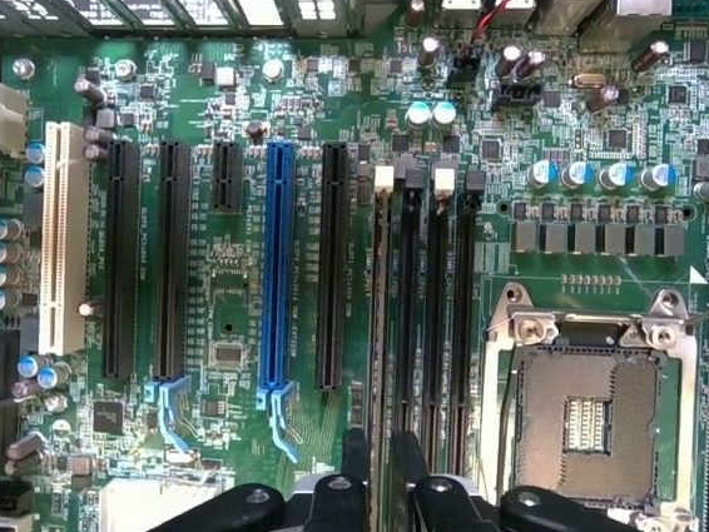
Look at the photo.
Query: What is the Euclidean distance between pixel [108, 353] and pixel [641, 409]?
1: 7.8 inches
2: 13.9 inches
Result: 1
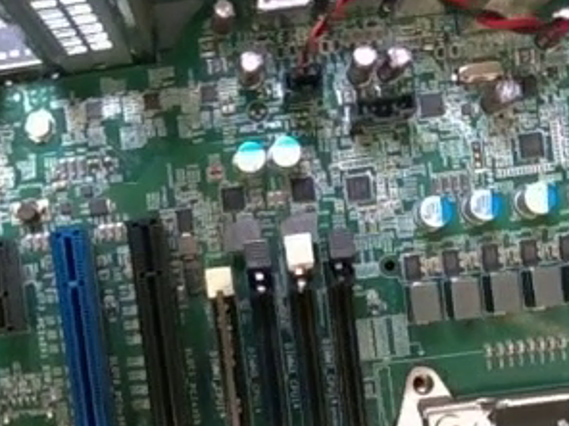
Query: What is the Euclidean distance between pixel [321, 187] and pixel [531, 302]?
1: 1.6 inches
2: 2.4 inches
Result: 2
